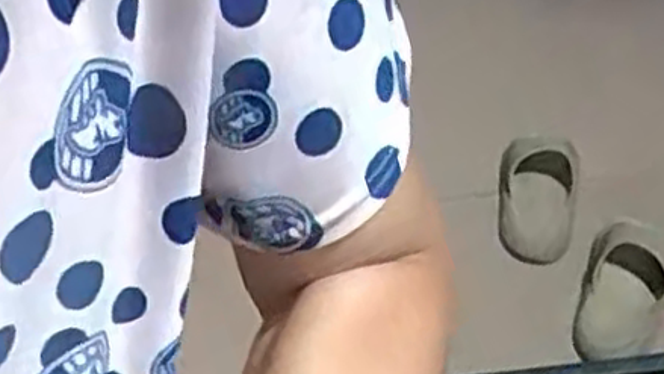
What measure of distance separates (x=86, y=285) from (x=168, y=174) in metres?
0.037

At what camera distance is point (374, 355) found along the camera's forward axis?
0.314 m

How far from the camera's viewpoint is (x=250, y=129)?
0.942 ft

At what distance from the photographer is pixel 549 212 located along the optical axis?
1.442 m

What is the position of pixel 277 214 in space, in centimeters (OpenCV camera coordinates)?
(-1.7, 0.9, 30.7)

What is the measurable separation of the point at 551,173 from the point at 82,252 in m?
1.309

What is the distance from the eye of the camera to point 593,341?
125.0 centimetres

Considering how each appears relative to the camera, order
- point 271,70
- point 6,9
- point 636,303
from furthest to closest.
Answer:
1. point 636,303
2. point 271,70
3. point 6,9

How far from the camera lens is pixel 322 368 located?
30.3 centimetres

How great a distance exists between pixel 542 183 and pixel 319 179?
1.228 m

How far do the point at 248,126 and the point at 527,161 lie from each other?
4.188ft

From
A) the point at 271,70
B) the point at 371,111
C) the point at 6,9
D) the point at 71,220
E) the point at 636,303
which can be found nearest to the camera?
the point at 6,9

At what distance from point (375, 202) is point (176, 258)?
2.66 inches

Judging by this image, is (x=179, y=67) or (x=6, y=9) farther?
(x=179, y=67)

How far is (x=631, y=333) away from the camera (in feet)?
4.069

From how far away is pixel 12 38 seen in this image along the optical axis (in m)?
0.219

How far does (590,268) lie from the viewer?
1326 millimetres

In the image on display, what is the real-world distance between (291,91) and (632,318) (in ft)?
3.525

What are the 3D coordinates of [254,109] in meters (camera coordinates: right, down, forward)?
(-0.022, -0.022, 0.284)

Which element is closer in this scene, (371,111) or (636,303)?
(371,111)

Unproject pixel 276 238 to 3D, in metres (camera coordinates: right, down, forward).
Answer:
(-0.018, 0.017, 0.316)

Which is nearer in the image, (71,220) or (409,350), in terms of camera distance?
(71,220)

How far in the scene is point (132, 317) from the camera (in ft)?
0.955
